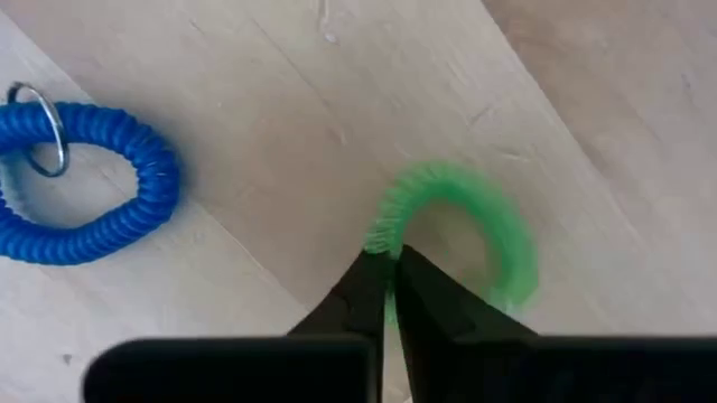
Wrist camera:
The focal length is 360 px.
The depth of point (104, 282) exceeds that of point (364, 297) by 3.2cm.
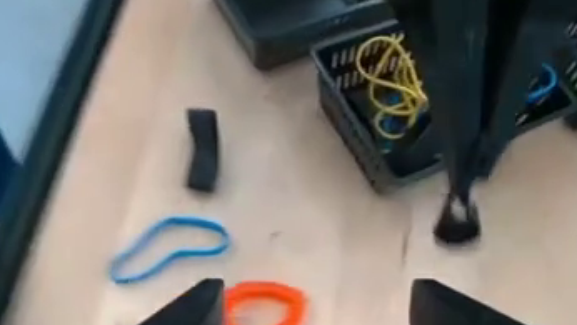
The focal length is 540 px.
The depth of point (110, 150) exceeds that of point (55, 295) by 5.3cm.
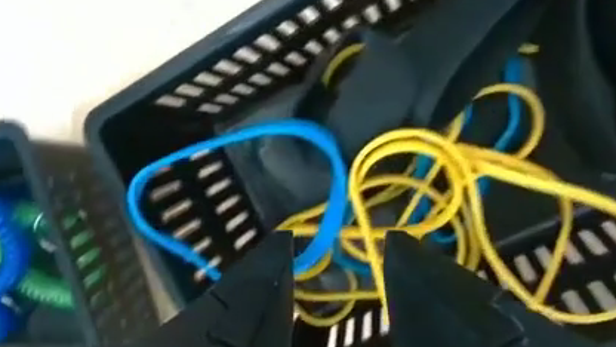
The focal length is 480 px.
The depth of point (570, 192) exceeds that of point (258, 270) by 4.1cm.
